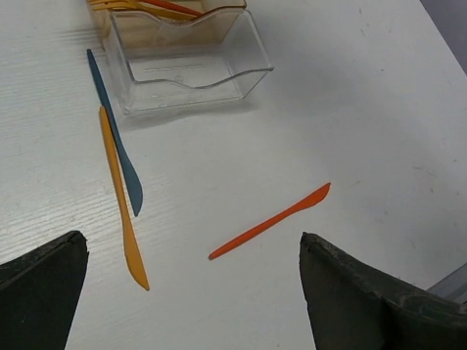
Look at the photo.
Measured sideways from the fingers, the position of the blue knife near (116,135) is 9 centimetres to the left.
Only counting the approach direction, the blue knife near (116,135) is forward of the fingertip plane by 21 centimetres.
